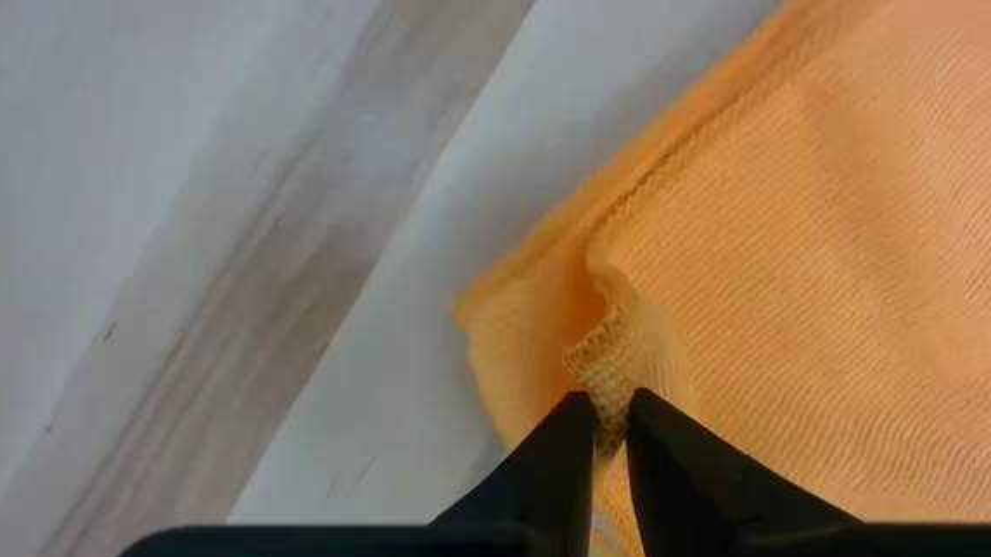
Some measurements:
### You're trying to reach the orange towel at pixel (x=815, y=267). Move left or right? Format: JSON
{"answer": "right"}

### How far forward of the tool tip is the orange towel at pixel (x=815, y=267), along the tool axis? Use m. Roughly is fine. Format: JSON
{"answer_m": 0.03}

